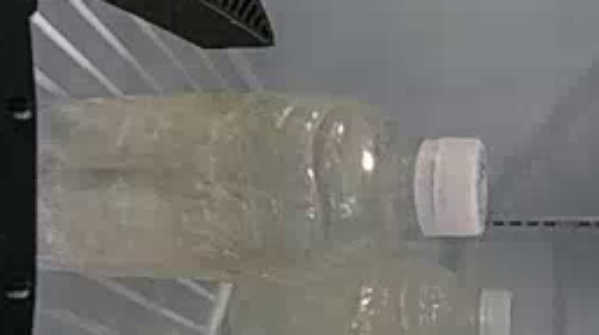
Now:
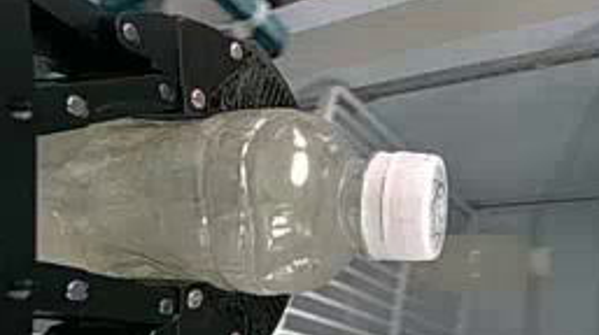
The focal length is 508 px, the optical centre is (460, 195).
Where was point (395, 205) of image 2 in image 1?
moved
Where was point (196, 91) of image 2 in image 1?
moved
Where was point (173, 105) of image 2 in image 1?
moved
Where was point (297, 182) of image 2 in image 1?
moved
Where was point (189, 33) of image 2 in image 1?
moved
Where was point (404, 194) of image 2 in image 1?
moved
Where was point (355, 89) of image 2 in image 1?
out of view
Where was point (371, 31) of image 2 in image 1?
out of view
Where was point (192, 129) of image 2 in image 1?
moved
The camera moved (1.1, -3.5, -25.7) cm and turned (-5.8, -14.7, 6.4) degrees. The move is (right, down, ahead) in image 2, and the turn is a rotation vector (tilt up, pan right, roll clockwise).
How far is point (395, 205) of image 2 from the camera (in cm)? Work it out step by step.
In image 1: it moved, so can't triangulate
Depth by eye ≈ 13.3 cm
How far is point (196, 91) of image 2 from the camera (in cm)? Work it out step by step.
In image 1: it moved, so can't triangulate
Depth by eye ≈ 13.6 cm
